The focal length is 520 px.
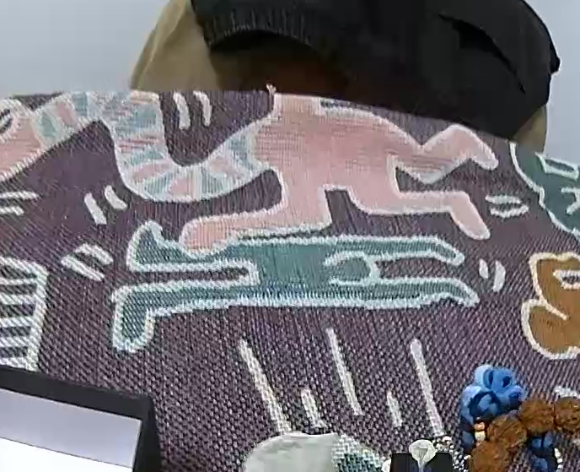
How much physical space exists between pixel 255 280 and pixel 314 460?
0.499 ft

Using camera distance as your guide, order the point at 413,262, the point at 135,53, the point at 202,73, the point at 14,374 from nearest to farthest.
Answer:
1. the point at 14,374
2. the point at 413,262
3. the point at 202,73
4. the point at 135,53

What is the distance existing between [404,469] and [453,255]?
0.264 m

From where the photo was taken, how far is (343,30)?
56.4cm

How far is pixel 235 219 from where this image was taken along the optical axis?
334 mm

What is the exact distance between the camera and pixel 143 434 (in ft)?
0.496

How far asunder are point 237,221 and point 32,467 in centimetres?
19.4

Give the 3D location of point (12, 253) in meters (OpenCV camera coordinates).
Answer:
(-0.167, 0.003, 0.279)

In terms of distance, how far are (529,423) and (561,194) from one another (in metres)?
0.308

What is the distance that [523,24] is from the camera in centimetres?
58.4

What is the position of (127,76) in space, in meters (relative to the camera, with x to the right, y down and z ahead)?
(-0.543, -0.524, 1.585)

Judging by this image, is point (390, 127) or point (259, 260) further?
point (390, 127)

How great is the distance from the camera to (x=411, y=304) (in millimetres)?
301

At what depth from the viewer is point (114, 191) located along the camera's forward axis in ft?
1.106

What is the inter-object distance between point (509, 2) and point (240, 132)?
43.0 cm

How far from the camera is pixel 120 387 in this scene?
228 millimetres

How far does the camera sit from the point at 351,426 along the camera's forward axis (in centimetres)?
23.2

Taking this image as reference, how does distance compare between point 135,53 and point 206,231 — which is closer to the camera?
point 206,231

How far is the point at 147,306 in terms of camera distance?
0.267 meters

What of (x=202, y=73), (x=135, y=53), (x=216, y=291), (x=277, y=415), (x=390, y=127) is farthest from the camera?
(x=135, y=53)

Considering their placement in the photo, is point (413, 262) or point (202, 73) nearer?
point (413, 262)

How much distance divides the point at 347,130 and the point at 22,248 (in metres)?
0.249

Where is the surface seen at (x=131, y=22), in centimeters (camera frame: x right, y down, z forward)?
(-51.6, -66.4, 146.6)
